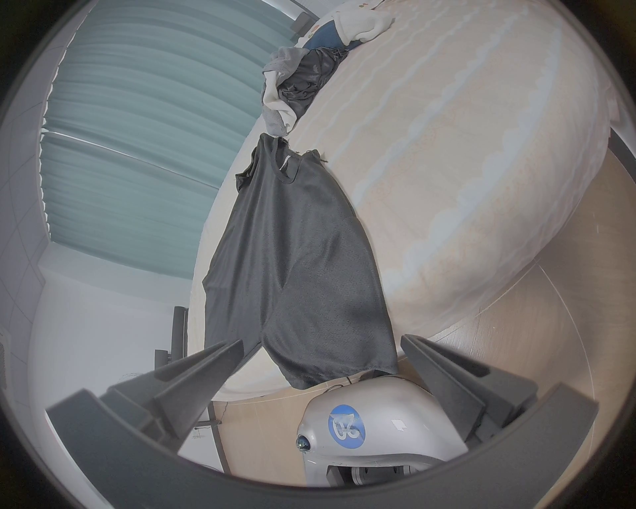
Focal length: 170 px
Is the surface at (259, 379) more remote from the camera than the surface at (369, 321)?
Yes.
The surface at (159, 247) and the surface at (312, 349): which one is nearer to the camera?
surface at (312, 349)
Give me the range from the camera to the surface at (457, 182). Give it in meters. Round it. Digits only.
0.09
Of the surface at (422, 355) and the surface at (425, 264), which one is farther from the camera?
surface at (425, 264)
How far from the surface at (457, 182) is the surface at (369, 321)? Give it in meters. Round it. Digits only.
0.12
